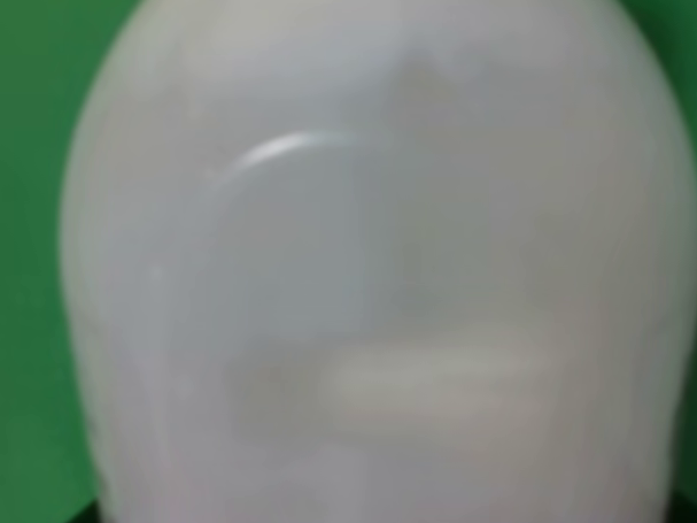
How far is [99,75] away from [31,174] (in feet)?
0.065

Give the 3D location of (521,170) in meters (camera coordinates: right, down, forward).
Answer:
(0.028, -0.014, 0.111)

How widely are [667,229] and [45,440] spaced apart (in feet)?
0.369

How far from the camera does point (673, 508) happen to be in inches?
4.10

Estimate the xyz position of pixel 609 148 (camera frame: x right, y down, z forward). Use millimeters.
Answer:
(42, -18, 112)

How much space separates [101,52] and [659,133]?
90mm

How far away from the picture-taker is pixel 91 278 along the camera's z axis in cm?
11.6

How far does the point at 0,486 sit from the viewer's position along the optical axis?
0.124 metres

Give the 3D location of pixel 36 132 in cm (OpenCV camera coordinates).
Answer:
(-5.1, -2.1, 11.4)

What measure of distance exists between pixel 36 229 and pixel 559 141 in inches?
3.44

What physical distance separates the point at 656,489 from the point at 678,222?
0.042 metres

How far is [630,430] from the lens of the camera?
11.5 cm

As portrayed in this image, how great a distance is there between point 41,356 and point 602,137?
0.101 m

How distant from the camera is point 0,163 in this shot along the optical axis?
4.51 inches

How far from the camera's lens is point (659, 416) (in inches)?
4.41

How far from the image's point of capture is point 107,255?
4.55 inches

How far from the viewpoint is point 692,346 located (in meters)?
0.118

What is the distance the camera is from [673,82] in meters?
0.110
